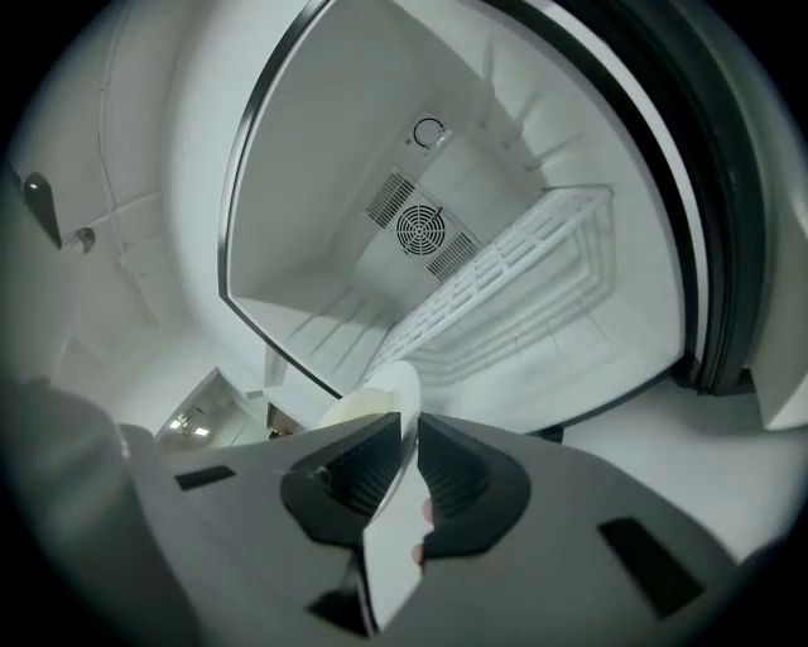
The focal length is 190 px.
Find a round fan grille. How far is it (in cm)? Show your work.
Position in the image: (418, 230)
Endpoints: (421, 205), (421, 254)
Apparent span = 254 - 205 = 49 px
Real span ≈ 8.1 cm
Distance from the camera = focal length * real span / apparent span = 190 * 8.1 / 49 = 31.4 cm
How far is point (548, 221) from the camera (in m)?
0.139
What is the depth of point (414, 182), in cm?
25.9
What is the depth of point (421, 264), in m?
0.334
